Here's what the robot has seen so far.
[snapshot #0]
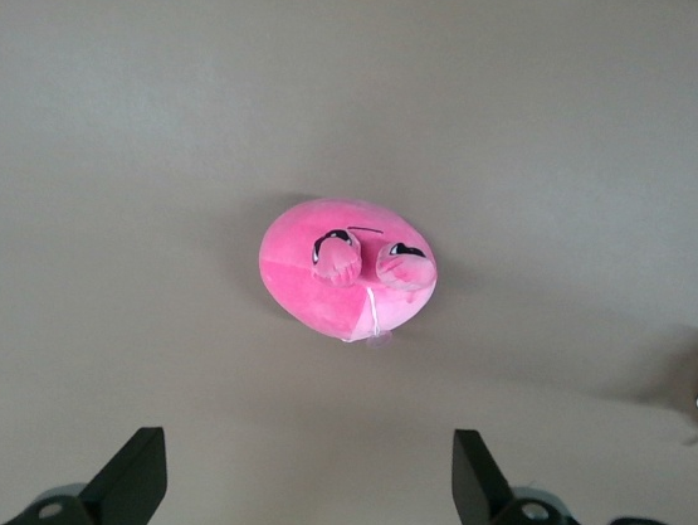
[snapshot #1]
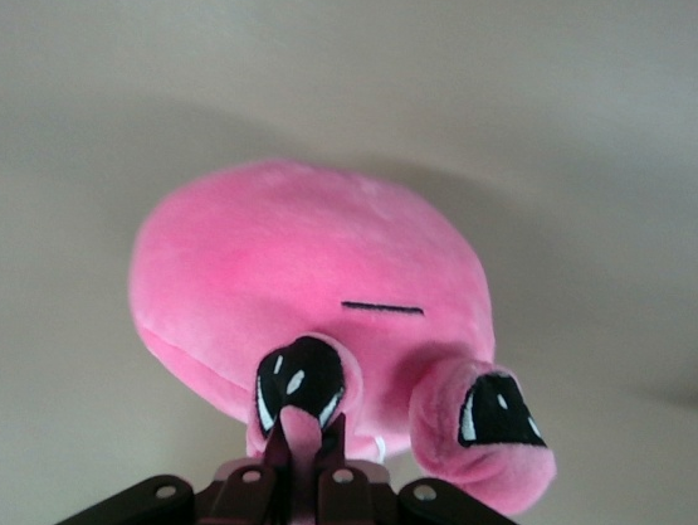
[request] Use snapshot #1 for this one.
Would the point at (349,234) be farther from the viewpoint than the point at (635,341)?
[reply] No.
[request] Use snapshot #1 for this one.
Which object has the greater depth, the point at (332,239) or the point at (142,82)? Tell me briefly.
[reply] The point at (142,82) sits farther back.
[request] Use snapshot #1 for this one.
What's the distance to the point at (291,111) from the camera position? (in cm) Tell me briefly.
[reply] I'd estimate 40 cm.
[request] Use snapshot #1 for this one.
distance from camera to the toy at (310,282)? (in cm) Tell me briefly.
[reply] I'd estimate 19 cm.
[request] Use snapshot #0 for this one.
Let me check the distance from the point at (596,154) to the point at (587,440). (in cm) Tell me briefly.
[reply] It comes to 39 cm.
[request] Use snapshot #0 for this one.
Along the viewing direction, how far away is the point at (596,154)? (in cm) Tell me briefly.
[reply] 61 cm.
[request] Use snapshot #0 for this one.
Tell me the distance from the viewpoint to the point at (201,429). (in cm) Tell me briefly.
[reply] Roughly 62 cm from the viewpoint.
